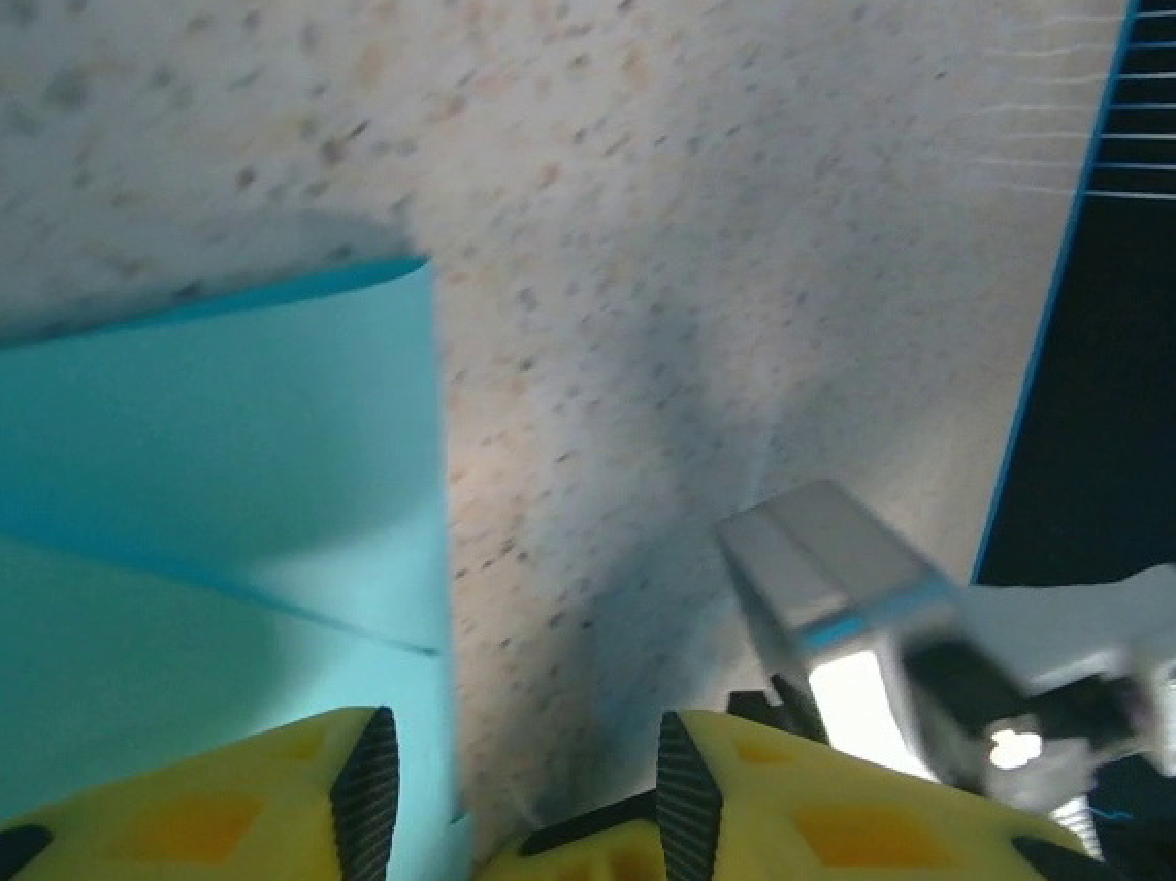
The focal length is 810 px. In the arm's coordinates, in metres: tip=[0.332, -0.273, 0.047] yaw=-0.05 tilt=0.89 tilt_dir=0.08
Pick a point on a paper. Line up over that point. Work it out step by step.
Paper: pixel (168, 516)
Where the gripper would land: (340, 639)
Error right in the picture ≈ -0.021 m
Error up in the picture ≈ 0.027 m
Picture right, in the arm's axes = (cos(yaw), sin(yaw)) = (cos(-0.05), sin(-0.05)) = (0.999, -0.050)
Picture up, in the arm's axes = (-sin(yaw), cos(yaw)) = (0.050, 0.999)
Move = error right × picture right + error up × picture up = -0.021 × (0.999, -0.050) + 0.027 × (0.050, 0.999) = (-0.020, 0.028) m
Goal = tip + move = (0.332, -0.273) + (-0.020, 0.028) = (0.312, -0.245) m
Distance to move = √((-0.020)² + 0.028²) = 0.034 m
Lined up before moving (within 0.02 m)? 0.034 ≥ 0.02, so no
